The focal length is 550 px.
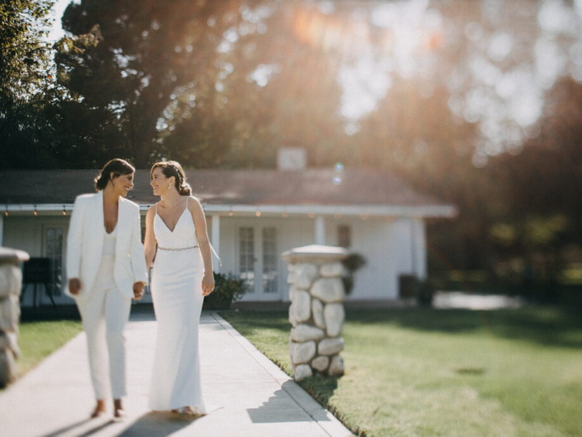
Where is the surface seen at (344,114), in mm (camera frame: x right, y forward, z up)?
(2906, 29945, 5709)

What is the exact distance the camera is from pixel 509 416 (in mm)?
7384

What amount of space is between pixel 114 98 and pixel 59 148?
664mm

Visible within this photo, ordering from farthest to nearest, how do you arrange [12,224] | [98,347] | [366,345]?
1. [366,345]
2. [12,224]
3. [98,347]

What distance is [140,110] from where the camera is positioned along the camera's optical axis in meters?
4.56

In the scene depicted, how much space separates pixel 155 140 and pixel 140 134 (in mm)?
150

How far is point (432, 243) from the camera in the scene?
35930mm

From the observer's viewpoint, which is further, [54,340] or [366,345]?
[366,345]

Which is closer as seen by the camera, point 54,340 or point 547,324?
point 54,340

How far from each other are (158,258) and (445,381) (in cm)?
611

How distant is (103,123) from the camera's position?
425 cm

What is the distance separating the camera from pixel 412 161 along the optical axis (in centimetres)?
3073

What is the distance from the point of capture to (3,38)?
3.87m

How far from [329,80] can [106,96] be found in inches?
938

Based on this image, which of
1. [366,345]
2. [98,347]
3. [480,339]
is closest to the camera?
[98,347]

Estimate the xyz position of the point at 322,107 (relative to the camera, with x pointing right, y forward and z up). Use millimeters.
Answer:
(1572, 27428, 5553)

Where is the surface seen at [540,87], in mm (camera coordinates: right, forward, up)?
(13182, 29025, 6929)

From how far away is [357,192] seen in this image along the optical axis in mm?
15931

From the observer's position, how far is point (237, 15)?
24.2 feet

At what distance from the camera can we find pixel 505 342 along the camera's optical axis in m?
13.8

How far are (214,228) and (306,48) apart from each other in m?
22.8

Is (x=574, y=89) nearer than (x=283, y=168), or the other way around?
(x=283, y=168)

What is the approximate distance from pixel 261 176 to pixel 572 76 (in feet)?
70.9
